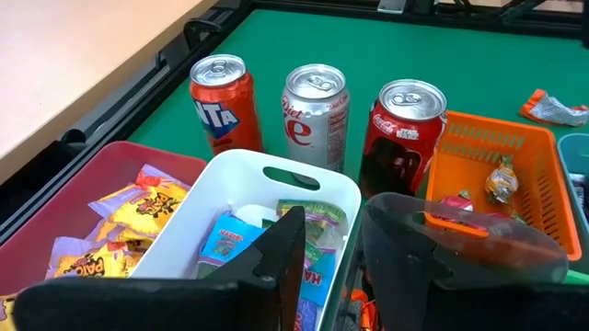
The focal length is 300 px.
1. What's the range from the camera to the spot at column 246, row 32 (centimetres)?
I'd estimate 60 cm.
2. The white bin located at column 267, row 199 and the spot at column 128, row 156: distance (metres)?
They're about 0.16 m apart.
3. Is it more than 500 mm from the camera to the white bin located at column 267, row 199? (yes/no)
No
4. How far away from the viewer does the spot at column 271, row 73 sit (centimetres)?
I'd say 51 cm.
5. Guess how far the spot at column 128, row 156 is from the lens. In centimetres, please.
About 32 cm.
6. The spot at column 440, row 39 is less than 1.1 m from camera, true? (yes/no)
Yes
